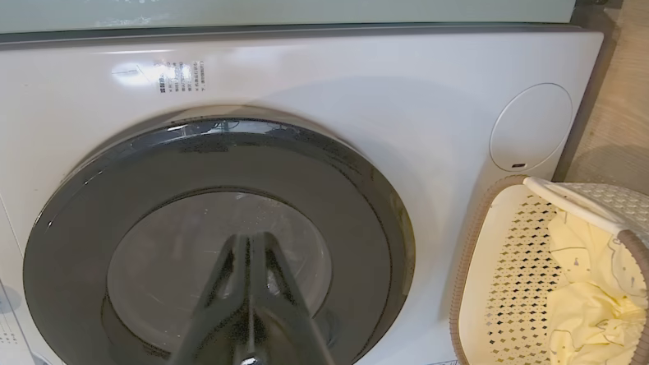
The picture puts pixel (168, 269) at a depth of 19.8 inches.
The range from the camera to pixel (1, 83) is 13.4 inches.
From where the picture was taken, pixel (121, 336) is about 20.2 inches away.
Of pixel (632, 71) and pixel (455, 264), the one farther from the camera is pixel (455, 264).
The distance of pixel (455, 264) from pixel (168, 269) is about 15.9 inches.
